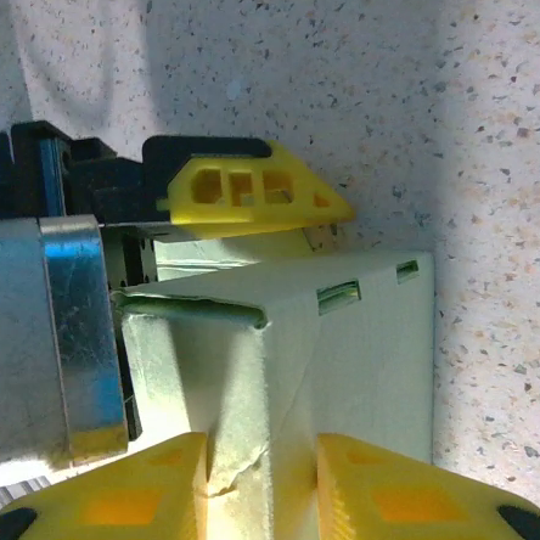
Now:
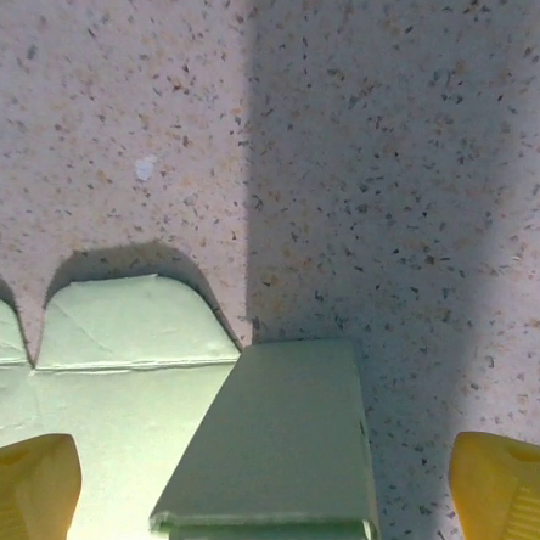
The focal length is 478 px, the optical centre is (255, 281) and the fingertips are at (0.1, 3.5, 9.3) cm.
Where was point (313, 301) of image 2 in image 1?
[390, 197]
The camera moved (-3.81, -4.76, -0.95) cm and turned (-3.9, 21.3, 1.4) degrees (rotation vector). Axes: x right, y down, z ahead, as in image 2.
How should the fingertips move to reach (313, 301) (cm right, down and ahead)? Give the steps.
Match in image 1: (390, 197)
Lens distortion: small
With the camera's turn undone = (390, 197) rotated by (3.9, -21.3, -1.4) degrees = (207, 165)
Shift in y = 165 - 301 = -136 px
Pixels from centre = 165 - 281 = -116 px
Depth = (focal length * move down - pixels from centre * move ahead) / shift = (478 * (-4.76) - (-116) * (-0.95)) / (-136) = (-2275.28 - 110.2) / (-136) = -2385.48 / (-136) = 17.5 cm
Right of the camera = (x - centre x) * depth / focal length = (313 - 255) * 17.5 / 478 = 2.1 cm
Down from the camera = (y - centre y) * depth / focal length = (301 - 281) * 17.5 / 478 = 0.7 cm
From the fingertips = (right, down, depth) - fingertips = (2.1, 0.7, 17.5) - (0.1, 3.5, 9.3) = (2.0, -2.8, 8.2) cm
Between the fingers? no
